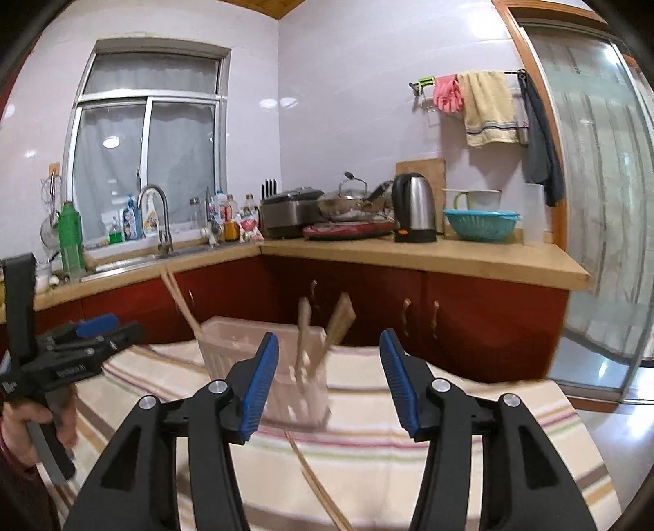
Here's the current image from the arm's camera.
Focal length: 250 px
[request] Taking point (285, 416) as the reference, how far behind it is point (444, 228) in depth?
[reply] roughly 70.0 cm
[request] Taking point (370, 474) as the reference, how far behind it is point (367, 347) in depth?
[reply] roughly 52.7 cm
[request] Taking point (406, 483) as the reference, how far behind it is point (222, 193) in depth?
[reply] roughly 126.4 cm
[request] Measure the straight-line distance from point (222, 193) to point (370, 474).
[reply] roughly 163.5 cm
[request] the depth at point (233, 447)?
[reply] roughly 27.1 cm
[request] Please estimate how far point (444, 228) lies from point (233, 447).
[reply] roughly 106.7 cm
